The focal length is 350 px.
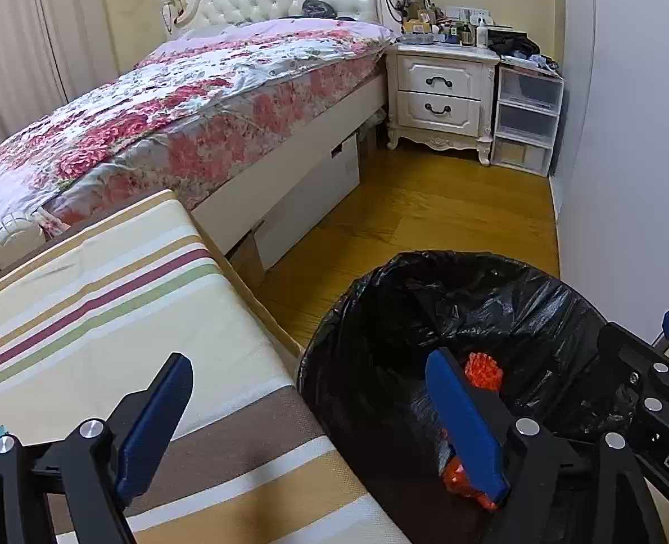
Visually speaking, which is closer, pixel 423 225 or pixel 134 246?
pixel 134 246

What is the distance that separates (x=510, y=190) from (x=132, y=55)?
125.90 inches

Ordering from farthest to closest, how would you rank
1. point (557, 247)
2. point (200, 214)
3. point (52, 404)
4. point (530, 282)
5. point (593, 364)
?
point (557, 247) > point (200, 214) > point (530, 282) > point (593, 364) > point (52, 404)

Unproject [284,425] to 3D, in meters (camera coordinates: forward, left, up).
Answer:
(0.137, 0.021, -0.066)

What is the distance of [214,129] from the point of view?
2.221 ft

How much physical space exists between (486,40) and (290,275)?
1.46 meters

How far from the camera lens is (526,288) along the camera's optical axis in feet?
0.94

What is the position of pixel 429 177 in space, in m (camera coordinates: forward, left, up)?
(1.495, -0.437, 0.427)

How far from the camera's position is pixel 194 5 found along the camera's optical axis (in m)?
1.83

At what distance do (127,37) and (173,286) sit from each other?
11.013ft

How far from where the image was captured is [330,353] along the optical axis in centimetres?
25.9

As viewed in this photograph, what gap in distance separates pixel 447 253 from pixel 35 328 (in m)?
0.35

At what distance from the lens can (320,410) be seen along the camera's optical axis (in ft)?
0.78

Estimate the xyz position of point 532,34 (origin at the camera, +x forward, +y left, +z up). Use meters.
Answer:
(1.291, -1.097, 1.254)

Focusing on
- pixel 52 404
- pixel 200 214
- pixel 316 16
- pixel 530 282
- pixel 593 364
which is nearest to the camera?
pixel 52 404

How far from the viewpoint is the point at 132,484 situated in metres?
0.06

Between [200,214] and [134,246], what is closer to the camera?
[134,246]

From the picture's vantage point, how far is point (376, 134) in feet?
5.48

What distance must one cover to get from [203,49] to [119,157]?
156.2 cm

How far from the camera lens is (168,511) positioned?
0.349ft

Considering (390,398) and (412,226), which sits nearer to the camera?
(390,398)

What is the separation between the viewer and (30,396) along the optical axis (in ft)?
0.47

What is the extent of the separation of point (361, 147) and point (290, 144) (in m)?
0.63
